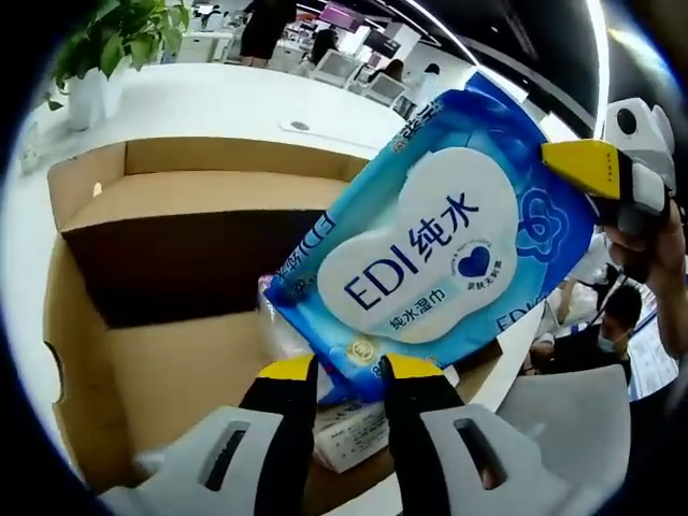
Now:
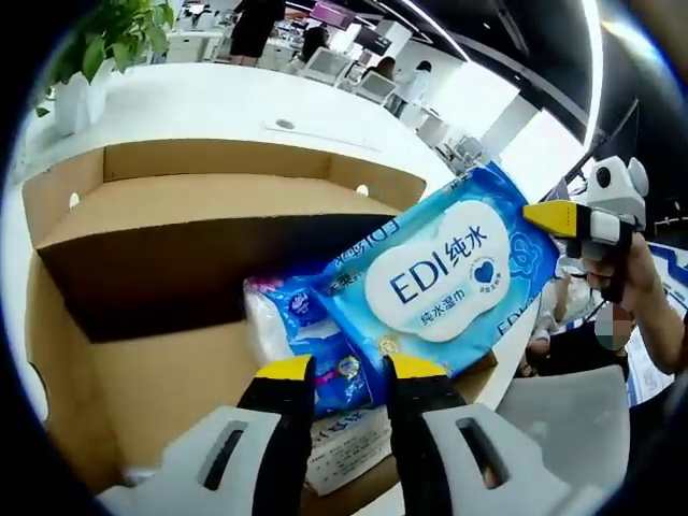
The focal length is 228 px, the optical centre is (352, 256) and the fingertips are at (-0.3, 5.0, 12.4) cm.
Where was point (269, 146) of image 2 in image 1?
[283, 146]
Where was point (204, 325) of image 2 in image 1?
[218, 313]
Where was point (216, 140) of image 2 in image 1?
[232, 139]
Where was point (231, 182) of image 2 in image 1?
[250, 179]
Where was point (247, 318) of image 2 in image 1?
[260, 308]
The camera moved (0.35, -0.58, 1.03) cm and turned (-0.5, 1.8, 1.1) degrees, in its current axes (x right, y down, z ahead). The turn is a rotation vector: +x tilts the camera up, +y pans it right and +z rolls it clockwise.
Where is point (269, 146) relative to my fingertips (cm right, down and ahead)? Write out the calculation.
Same point in image 1: (283, 146)
Lens distortion: too large to triangulate
Depth by eye ≈ 23.1 cm
Right of the camera ≈ -9.7 cm
Down from the camera ≈ -12.8 cm
Offset = (right, down, depth) - fingertips = (-9.7, -12.8, 23.1) - (-0.3, 5.0, 12.4) = (-9.4, -17.8, 10.7) cm
Between the fingers? no
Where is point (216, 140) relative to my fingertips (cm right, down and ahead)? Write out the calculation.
Same point in image 1: (232, 139)
Lens distortion: too large to triangulate
Depth by eye ≈ 18.9 cm
Right of the camera ≈ -14.6 cm
Down from the camera ≈ -12.5 cm
Offset = (right, down, depth) - fingertips = (-14.6, -12.5, 18.9) - (-0.3, 5.0, 12.4) = (-14.3, -17.5, 6.5) cm
Between the fingers? no
